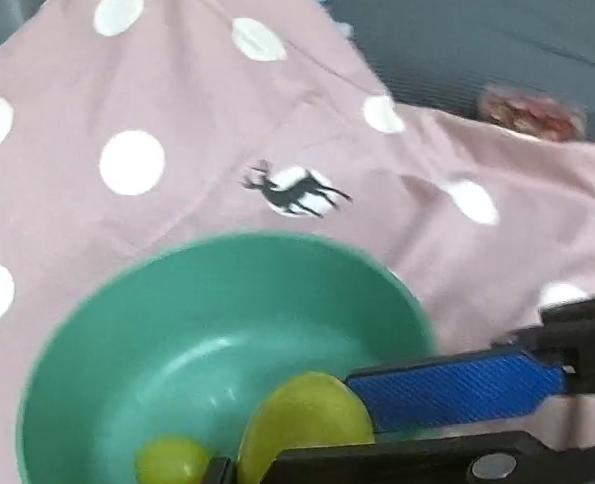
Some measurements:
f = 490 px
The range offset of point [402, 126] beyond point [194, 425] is 303 millimeters.
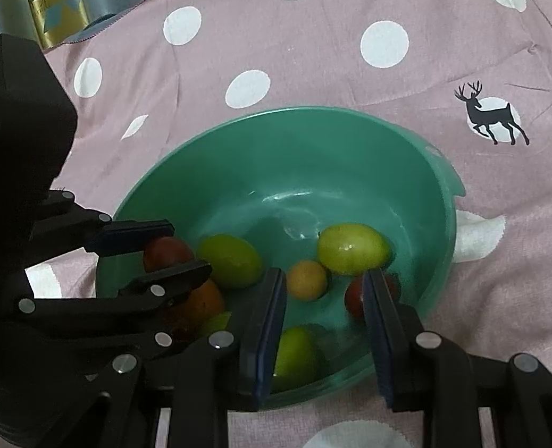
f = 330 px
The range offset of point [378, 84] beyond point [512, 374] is 317 millimeters.
